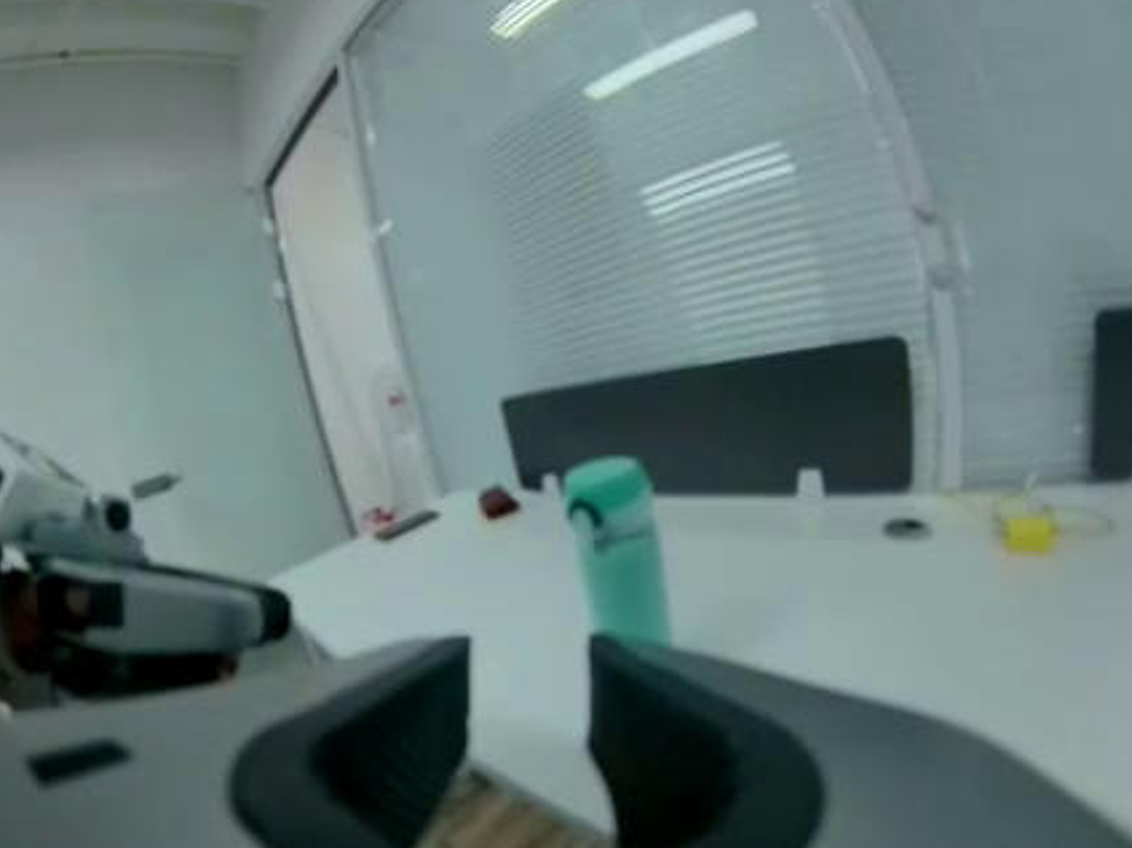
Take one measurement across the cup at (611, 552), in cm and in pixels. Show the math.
Physical size ≈ 5.6 cm
Opposite edges: (579, 557), (658, 546)
Apparent size = √((658 - 579)² + (557 - 546)²) = 80 px
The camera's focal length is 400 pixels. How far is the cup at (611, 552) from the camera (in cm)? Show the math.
Distance = focal length × physical size / apparent size = 400 × 5.6 / 80 = 28.0 cm
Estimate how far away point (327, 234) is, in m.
2.20
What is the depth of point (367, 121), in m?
1.07
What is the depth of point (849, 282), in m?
0.48
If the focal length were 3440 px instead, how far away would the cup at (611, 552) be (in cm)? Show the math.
Distance = focal length × physical size / apparent size = 3440 × 5.6 / 80 = 240.8 cm
